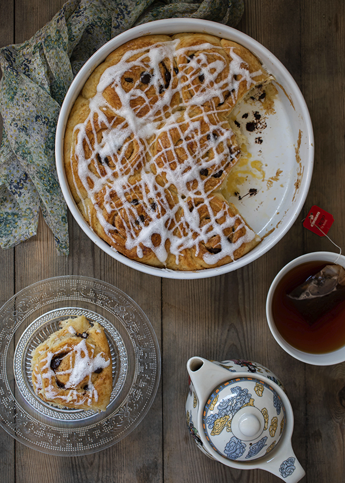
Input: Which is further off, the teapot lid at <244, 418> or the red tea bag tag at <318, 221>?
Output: The red tea bag tag.
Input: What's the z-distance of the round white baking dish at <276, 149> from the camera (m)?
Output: 0.52 m.
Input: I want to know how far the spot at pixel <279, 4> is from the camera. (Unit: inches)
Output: 21 in.
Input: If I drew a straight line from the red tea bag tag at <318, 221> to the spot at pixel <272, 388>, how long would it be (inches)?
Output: 7 in.
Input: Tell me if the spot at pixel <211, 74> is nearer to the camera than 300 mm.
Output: Nope.
